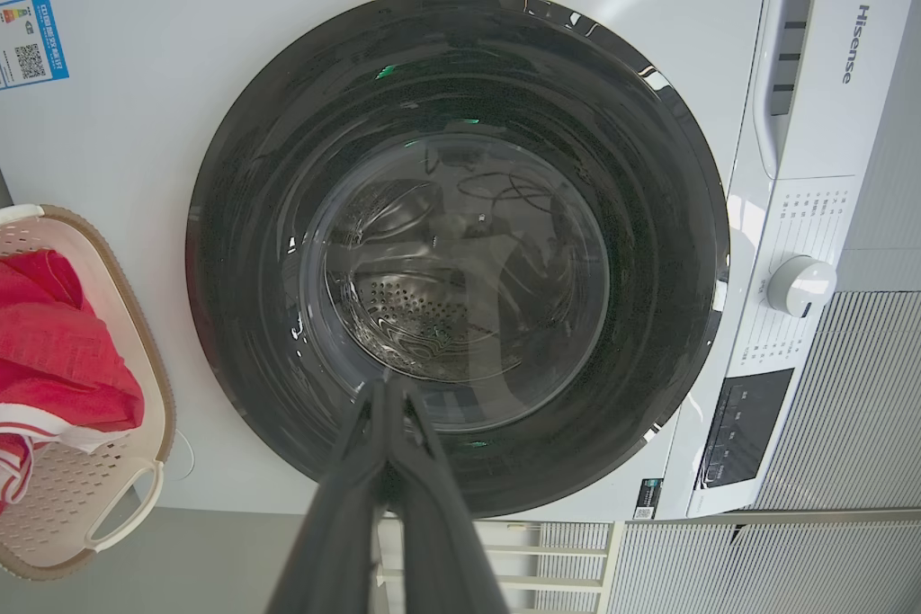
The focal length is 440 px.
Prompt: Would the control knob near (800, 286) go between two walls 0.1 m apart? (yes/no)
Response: yes

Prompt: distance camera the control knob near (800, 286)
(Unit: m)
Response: 0.368 m

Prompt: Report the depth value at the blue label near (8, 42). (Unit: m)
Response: 0.351 m

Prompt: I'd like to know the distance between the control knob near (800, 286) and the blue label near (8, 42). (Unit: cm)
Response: 70.3 cm

